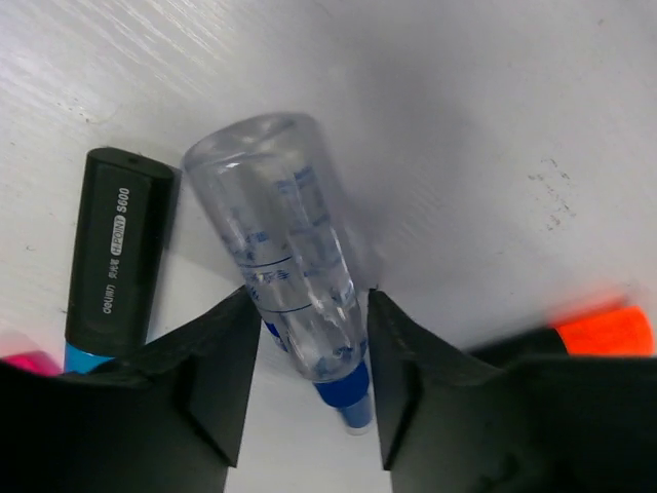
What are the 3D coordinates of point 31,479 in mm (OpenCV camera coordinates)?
(-31, 24, 42)

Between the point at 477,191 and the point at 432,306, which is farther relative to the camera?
the point at 432,306

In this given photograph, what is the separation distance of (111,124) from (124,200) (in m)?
0.02

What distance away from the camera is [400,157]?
0.12m

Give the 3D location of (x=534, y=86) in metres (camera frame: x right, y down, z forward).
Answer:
(0.060, -0.047, 0.116)

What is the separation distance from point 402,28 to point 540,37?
0.04 meters

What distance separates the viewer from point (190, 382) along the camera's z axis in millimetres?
77

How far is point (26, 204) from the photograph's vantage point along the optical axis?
127mm

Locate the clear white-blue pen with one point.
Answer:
[293,298]

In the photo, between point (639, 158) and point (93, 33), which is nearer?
point (93, 33)

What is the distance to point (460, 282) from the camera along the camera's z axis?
0.508 feet

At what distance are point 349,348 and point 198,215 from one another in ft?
0.22

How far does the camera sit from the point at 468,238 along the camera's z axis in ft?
0.47

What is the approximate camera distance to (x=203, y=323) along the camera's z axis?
0.10 m

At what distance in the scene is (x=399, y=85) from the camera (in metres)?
0.11

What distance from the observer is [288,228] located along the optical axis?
10.6 cm

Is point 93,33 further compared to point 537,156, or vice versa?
point 537,156

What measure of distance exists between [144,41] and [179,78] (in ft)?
0.04
